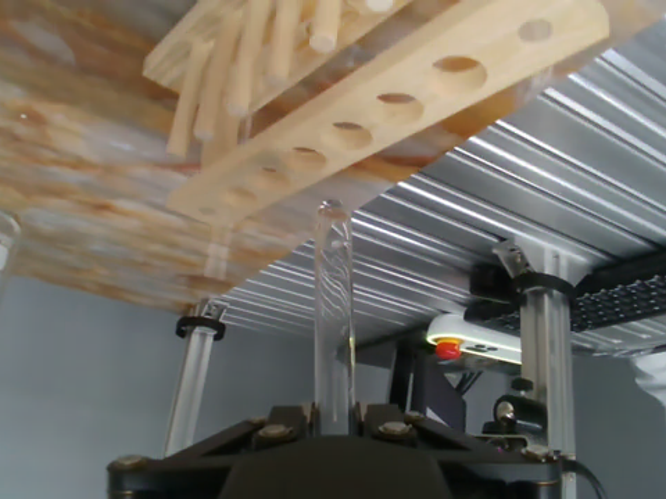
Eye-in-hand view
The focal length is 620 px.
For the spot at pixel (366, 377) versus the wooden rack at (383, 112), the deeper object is the spot at pixel (366, 377).
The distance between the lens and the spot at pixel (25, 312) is 36.0 inches.
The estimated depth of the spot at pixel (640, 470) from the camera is 62.6 inches.
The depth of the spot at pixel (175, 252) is 25.7 inches.
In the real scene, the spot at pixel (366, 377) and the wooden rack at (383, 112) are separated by 38.3 inches, point to point.
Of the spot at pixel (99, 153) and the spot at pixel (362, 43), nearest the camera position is the spot at pixel (362, 43).
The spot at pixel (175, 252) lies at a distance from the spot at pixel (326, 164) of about 16.0 inches.
